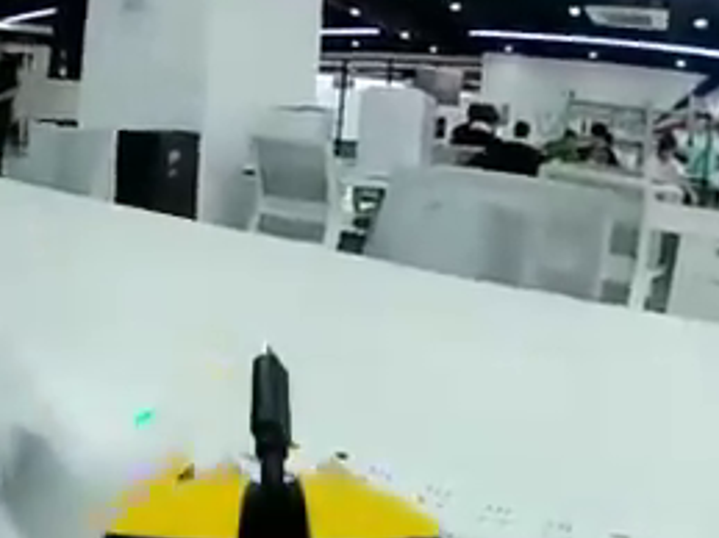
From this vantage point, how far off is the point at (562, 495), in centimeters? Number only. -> 37
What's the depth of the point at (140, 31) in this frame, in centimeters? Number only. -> 281
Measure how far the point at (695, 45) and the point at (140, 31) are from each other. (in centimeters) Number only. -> 518
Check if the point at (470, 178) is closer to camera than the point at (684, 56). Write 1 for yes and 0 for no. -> 1
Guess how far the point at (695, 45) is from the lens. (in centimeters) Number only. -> 490
